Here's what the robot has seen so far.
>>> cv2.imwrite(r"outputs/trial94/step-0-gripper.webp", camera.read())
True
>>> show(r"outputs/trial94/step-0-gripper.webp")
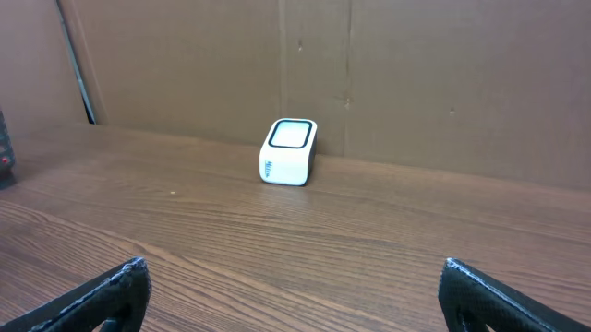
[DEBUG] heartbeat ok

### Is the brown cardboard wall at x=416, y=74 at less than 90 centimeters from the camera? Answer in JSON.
{"value": true}

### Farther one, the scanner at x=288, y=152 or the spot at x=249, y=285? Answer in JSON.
{"value": "scanner at x=288, y=152"}

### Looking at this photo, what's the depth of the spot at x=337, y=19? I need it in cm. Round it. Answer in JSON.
{"value_cm": 55}

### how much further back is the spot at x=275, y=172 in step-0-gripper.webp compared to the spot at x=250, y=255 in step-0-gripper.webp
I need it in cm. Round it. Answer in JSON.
{"value_cm": 16}

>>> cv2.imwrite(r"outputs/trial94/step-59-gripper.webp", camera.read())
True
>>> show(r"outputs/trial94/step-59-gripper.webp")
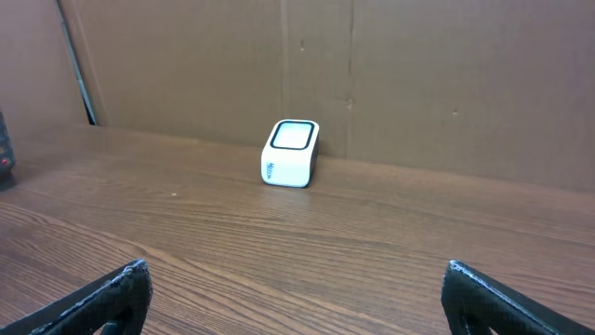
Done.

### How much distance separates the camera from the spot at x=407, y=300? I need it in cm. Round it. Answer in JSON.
{"value_cm": 31}

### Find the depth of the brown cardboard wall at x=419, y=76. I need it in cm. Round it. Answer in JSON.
{"value_cm": 53}

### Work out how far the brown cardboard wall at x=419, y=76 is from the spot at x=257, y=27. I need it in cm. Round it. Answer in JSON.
{"value_cm": 33}

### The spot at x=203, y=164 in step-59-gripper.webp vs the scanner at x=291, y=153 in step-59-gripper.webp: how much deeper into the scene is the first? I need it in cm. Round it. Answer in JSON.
{"value_cm": 12}

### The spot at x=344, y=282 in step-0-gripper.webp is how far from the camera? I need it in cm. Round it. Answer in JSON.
{"value_cm": 33}

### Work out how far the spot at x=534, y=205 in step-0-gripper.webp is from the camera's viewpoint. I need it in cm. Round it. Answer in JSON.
{"value_cm": 46}

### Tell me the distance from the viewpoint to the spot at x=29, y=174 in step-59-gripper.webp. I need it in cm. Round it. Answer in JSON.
{"value_cm": 62}

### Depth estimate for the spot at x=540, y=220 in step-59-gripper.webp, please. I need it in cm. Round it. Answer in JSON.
{"value_cm": 43}

